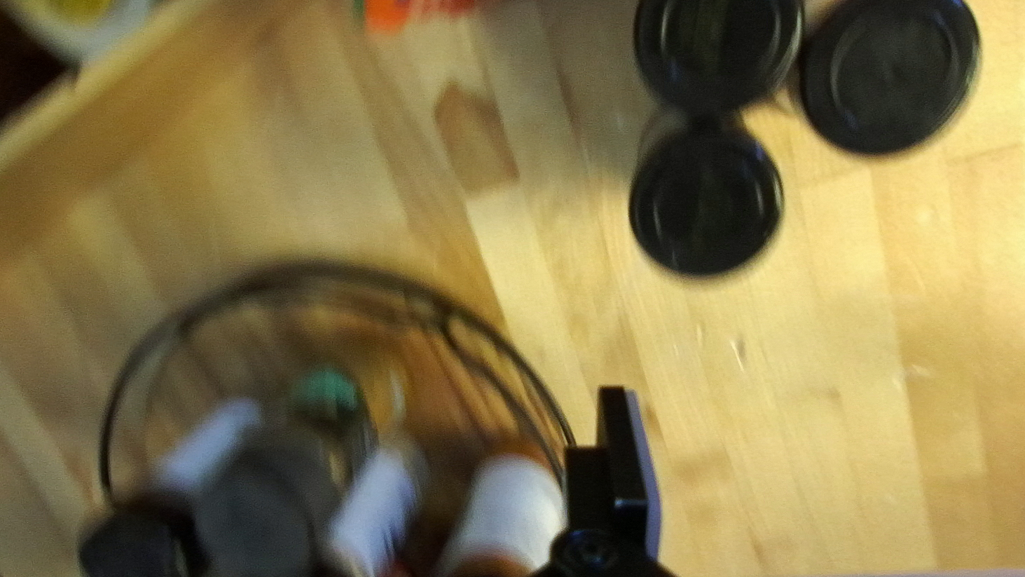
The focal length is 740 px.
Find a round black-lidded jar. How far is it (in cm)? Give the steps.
Position in the image: (719, 18)
Edge pixels: (635, 43), (799, 43)
Size in the image = 799 − 635 = 164 px
Physical size ≈ 4.3 cm
Distance from the camera = focal length × physical size / size in the image = 740 × 4.3 / 164 = 19.4 cm
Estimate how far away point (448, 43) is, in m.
0.30
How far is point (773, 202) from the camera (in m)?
0.21
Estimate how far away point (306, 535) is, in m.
0.24
